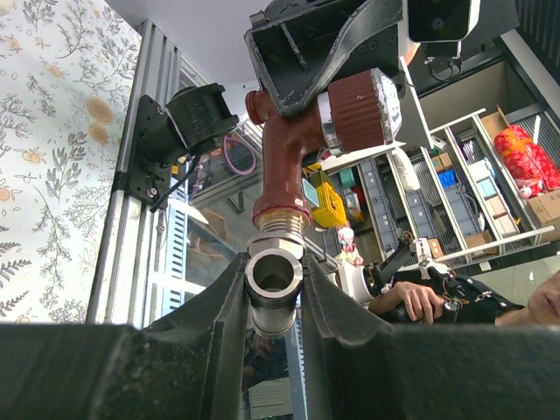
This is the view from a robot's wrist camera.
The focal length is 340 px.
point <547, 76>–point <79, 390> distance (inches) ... 201.6
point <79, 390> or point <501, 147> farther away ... point <501, 147>
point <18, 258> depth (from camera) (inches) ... 12.6
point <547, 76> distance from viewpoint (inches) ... 150.8
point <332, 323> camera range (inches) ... 2.9
